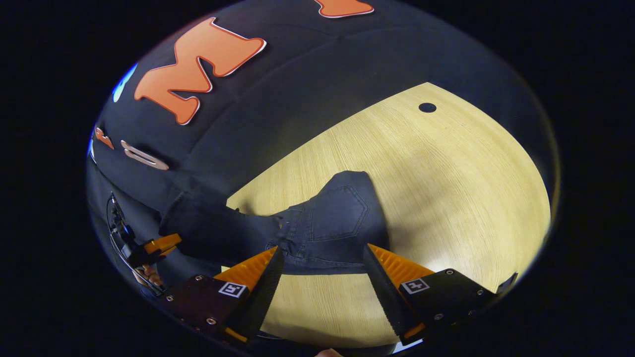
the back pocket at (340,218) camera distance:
28.2 centimeters
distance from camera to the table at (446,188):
22.5 centimeters
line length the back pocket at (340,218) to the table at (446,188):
21.7 centimeters
